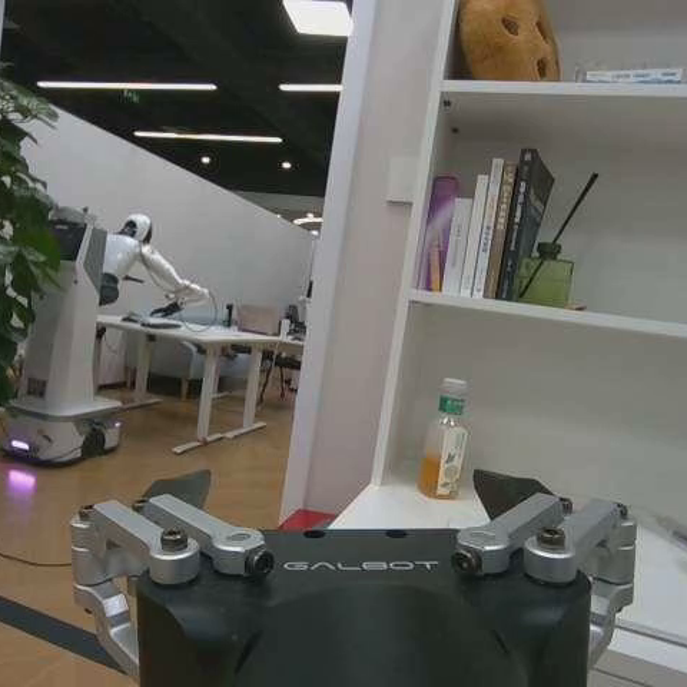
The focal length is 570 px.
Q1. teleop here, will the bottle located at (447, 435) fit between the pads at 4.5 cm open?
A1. Nope.

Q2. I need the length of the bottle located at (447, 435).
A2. About 19.8 cm.

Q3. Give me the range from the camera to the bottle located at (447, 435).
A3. About 93.0 cm.

